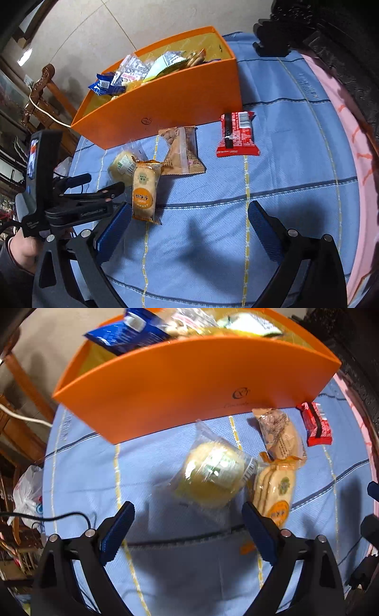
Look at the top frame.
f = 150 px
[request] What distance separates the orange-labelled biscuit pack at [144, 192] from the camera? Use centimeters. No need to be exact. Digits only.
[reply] 20
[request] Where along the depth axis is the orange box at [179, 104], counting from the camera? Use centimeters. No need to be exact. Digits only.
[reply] 21
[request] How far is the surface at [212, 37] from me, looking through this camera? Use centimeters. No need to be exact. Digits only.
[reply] 25
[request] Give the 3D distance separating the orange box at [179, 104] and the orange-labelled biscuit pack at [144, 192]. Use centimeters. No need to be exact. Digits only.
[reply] 14
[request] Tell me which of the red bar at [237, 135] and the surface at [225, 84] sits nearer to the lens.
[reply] surface at [225, 84]
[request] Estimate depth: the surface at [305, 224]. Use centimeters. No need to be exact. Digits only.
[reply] 14
